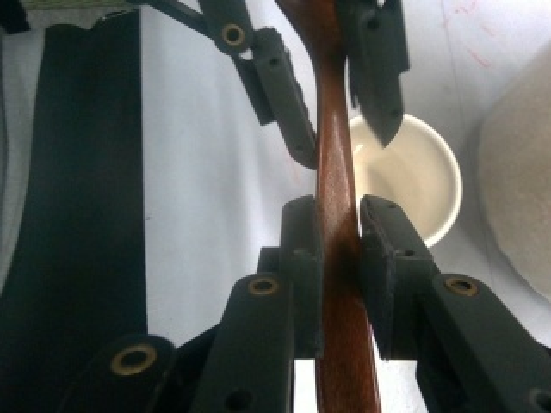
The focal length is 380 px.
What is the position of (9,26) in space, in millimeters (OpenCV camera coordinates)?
(-242, -165, 361)

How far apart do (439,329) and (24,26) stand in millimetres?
452

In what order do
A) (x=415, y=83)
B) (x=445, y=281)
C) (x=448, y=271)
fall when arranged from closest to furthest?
1. (x=445, y=281)
2. (x=448, y=271)
3. (x=415, y=83)

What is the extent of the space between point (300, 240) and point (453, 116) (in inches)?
7.95

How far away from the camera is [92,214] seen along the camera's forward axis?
24.5cm

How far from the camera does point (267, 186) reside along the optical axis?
0.22 meters

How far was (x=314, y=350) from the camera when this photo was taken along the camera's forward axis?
0.07m

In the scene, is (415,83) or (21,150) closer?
(415,83)

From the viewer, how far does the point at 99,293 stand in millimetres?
232

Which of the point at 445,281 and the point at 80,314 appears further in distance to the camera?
the point at 80,314

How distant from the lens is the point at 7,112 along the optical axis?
0.30 m

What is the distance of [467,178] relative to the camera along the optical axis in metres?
0.23

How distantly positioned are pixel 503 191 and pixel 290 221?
146 mm

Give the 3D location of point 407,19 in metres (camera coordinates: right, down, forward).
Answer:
(0.089, -0.126, 0.244)

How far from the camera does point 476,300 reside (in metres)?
0.06

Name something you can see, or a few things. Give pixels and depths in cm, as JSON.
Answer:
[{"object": "brown wooden spoon", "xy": [333, 172], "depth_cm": 9.6}]

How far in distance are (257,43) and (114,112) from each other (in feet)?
0.63

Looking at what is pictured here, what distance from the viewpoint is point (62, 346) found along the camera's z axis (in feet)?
0.79
